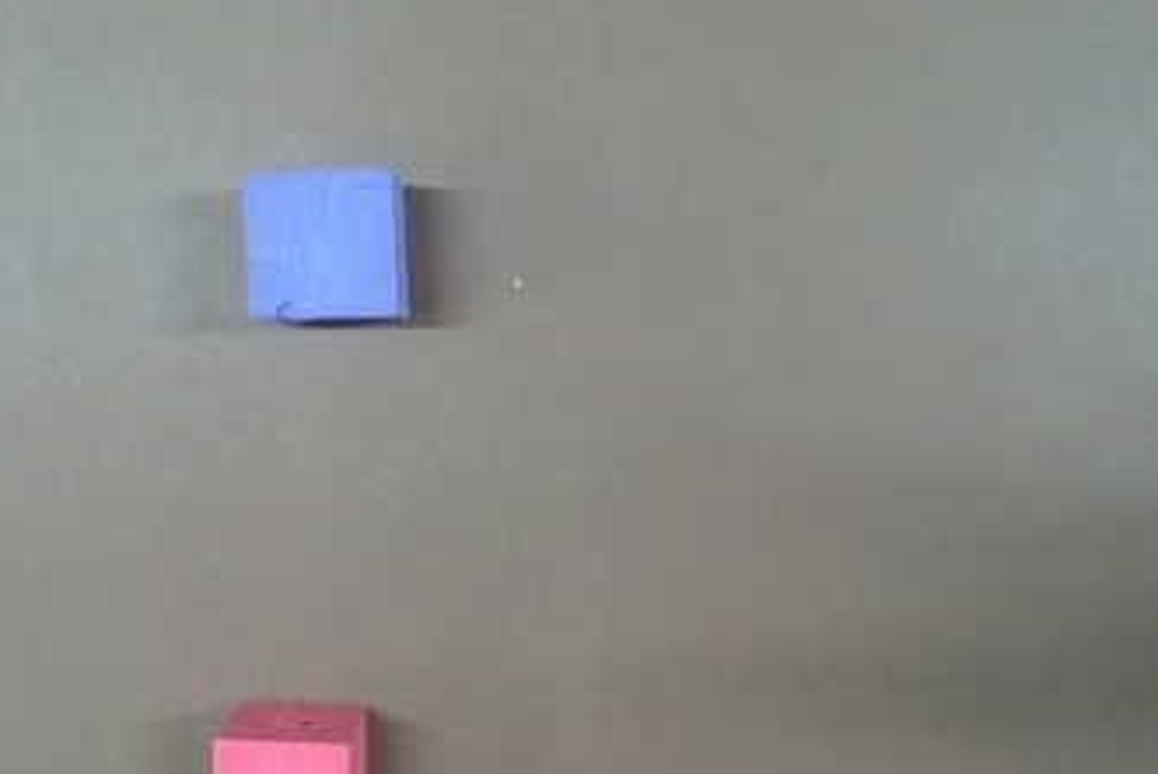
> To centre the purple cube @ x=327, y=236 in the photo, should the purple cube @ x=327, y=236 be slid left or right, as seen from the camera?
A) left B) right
B
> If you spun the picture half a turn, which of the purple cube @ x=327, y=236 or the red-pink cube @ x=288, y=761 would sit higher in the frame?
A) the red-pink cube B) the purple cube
A
